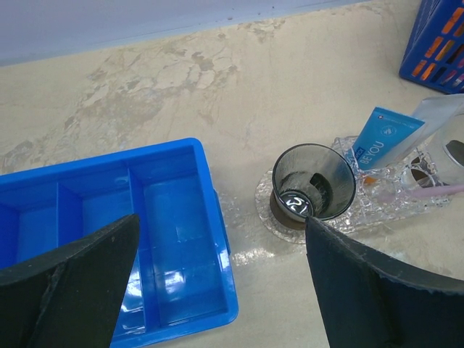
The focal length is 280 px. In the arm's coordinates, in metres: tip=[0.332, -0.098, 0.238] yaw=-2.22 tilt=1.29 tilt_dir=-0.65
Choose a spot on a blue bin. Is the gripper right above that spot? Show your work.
Blue bin: at (181, 293)
Going straight down, the gripper lands at: (228, 263)
Error right in the image ≈ -0.058 m
Error up in the image ≈ -0.024 m
Image right, in the arm's axes = (cos(yaw), sin(yaw)) = (cos(-2.22), sin(-2.22)) = (-0.605, -0.797)
Image up, in the arm's axes = (-sin(yaw), cos(yaw)) = (0.797, -0.605)
Move = error right × image right + error up × image up = -0.058 × (-0.605, -0.797) + (-0.024) × (0.797, -0.605) = (0.016, 0.061) m
Target = tip + move = (0.332, -0.098) + (0.016, 0.061) = (0.348, -0.037) m
Distance to move = √(0.016² + 0.061²) = 0.063 m
Lined up (within 0.02 m)? 0.063 ≥ 0.02, so no
